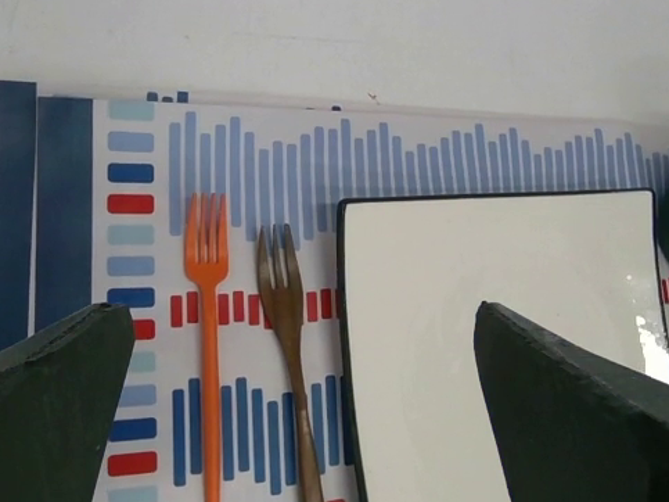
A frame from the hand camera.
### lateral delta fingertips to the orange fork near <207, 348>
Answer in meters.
left by 0.050 meters

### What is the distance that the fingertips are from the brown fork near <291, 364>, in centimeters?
18.0 centimeters

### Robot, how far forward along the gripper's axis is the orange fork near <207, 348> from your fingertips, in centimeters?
7.5 centimeters

